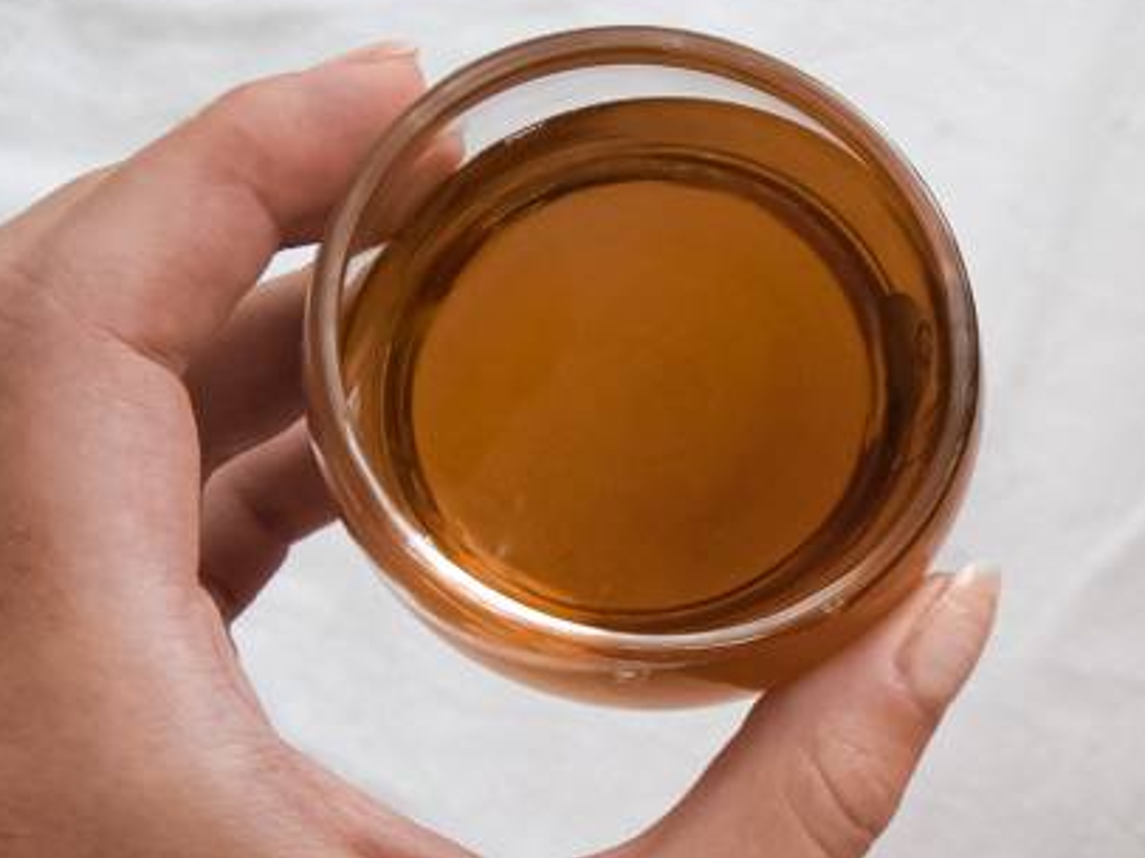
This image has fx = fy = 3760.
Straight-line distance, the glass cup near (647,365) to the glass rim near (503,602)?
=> 1.4 inches
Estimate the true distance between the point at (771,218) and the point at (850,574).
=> 2.0 inches
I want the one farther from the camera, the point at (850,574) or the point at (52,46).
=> the point at (52,46)
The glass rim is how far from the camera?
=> 16.9 inches
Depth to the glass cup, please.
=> 17.4 inches
